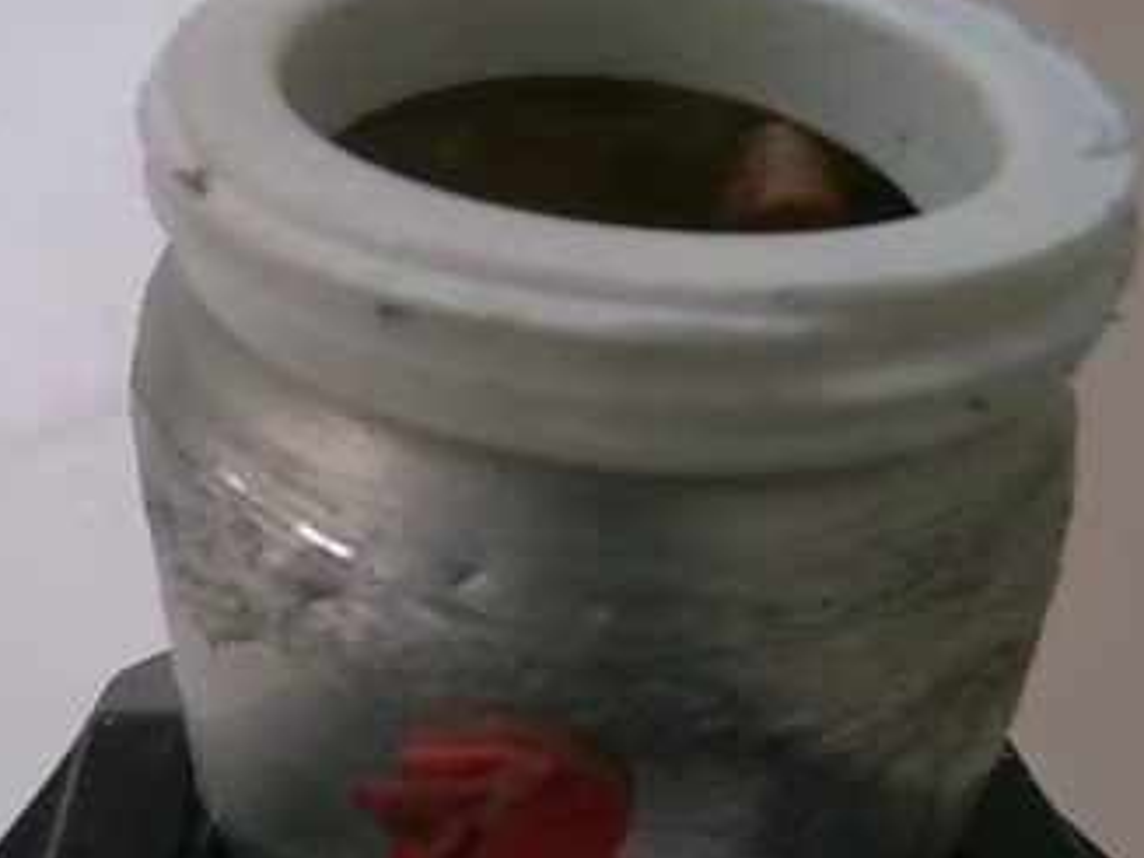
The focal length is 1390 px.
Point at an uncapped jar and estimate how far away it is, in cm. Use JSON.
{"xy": [599, 621], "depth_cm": 5.5}
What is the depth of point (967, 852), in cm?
7.2
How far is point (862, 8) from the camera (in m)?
0.062
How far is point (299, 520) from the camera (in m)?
0.057
